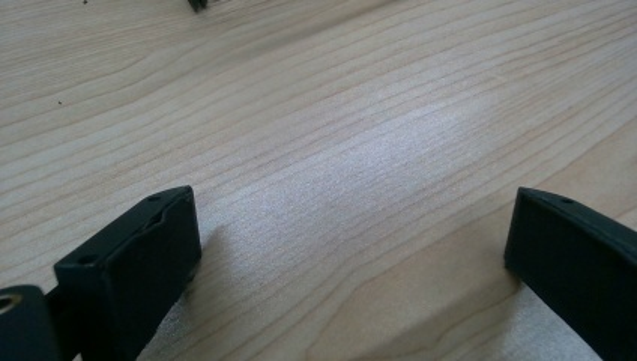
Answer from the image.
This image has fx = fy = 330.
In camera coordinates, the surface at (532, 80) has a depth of 12.9 centimeters.
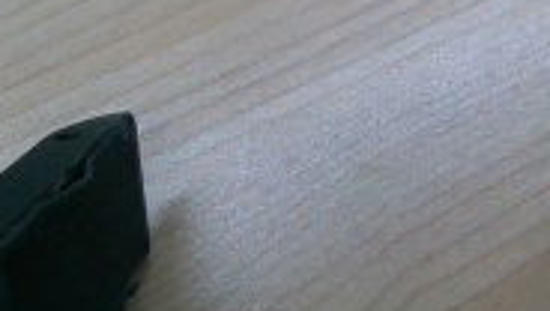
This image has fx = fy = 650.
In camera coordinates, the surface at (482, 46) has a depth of 11.4 centimeters.
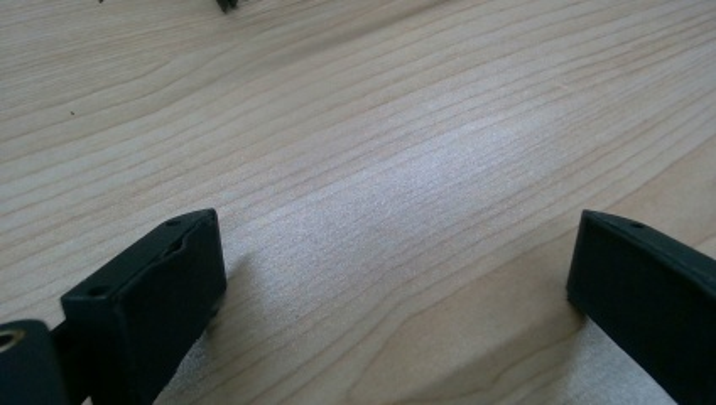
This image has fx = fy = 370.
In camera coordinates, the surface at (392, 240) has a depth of 10.4 centimeters.
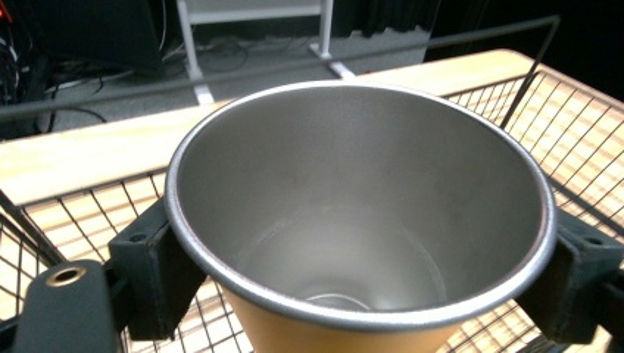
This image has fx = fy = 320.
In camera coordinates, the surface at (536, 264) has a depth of 5.0 centimeters.
